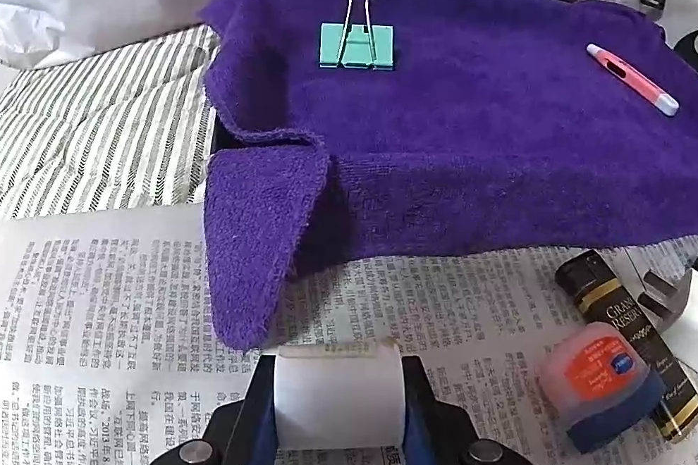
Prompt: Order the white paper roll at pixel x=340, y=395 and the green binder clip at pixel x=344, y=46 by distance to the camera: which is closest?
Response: the white paper roll

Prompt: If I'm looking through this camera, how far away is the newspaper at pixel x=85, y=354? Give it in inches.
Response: about 4.9 inches

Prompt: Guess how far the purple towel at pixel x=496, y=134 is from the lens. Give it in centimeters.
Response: about 19.5 centimeters

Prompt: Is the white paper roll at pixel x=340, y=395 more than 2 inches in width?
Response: no

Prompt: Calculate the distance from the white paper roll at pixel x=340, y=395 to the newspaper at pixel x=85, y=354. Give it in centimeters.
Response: about 8.9 centimeters

